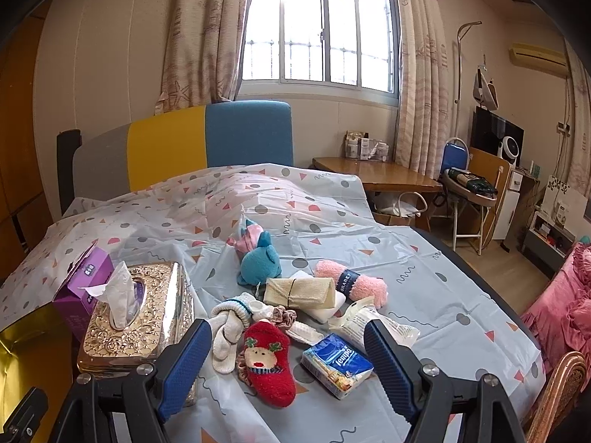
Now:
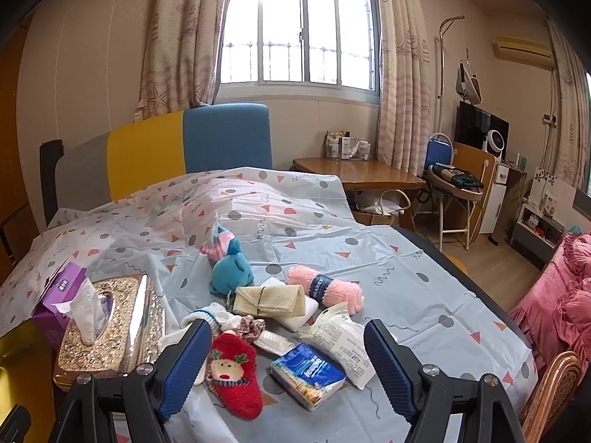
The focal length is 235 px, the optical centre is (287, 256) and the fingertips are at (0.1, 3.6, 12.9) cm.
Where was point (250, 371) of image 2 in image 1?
[283, 360]
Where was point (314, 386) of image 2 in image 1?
[346, 374]
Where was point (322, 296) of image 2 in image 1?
[350, 289]
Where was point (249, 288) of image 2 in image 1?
[279, 279]
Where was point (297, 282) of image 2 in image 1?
[325, 275]
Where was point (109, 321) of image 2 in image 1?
[142, 306]
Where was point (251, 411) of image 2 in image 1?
[285, 399]
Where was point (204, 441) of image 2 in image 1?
[235, 429]
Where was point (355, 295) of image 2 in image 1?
[381, 290]
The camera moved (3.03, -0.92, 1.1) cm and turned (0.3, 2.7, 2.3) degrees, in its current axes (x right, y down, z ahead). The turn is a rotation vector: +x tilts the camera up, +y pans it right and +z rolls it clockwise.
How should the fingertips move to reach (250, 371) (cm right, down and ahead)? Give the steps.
Match in image 1: (283, 360)
Lens distortion: too large to triangulate
Depth by eye: about 23.9 cm
Right of the camera: about -4.1 cm
Down from the camera: about 13.0 cm
Offset = (right, down, depth) - fingertips = (-4.1, 13.0, 23.9) - (0.1, 3.6, 12.9) = (-4.2, 9.4, 11.0) cm
Would the fingertips close on that exact spot? no
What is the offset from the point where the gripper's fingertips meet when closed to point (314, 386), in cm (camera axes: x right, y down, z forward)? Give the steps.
Match in image 1: (346, 374)
Lens distortion: too large to triangulate
Depth by eye: about 22.5 cm
Right of the camera: about 3.0 cm
Down from the camera: about 14.0 cm
Offset = (right, down, depth) - fingertips = (3.0, 14.0, 22.5) - (0.1, 3.6, 12.9) = (2.9, 10.4, 9.6) cm
Would the fingertips close on that exact spot? no
